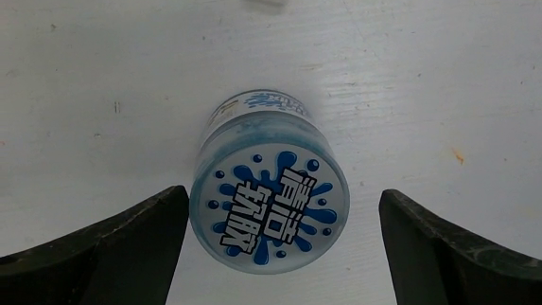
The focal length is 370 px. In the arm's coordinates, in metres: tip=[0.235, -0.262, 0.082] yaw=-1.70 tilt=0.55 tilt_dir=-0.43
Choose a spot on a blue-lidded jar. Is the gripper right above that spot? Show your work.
Blue-lidded jar: at (270, 202)
Spot straight below the gripper: (282, 196)
Gap right in the picture ≈ -0.006 m
Gap up in the picture ≈ -0.001 m
Picture right, in the arm's axes = (cos(yaw), sin(yaw)) = (cos(-1.70), sin(-1.70)) = (-0.129, -0.992)
Picture up, in the arm's axes = (-sin(yaw), cos(yaw)) = (0.992, -0.129)
Move = gap right × picture right + gap up × picture up = -0.006 × (-0.129, -0.992) + (-0.001) × (0.992, -0.129) = (0.000, 0.006) m
New position = tip + move = (0.235, -0.262) + (0.000, 0.006) = (0.235, -0.256) m
Length of the move = √(0.000² + 0.006²) = 0.006 m
Lined up (within 0.02 m)? 0.006 < 0.02, so yes
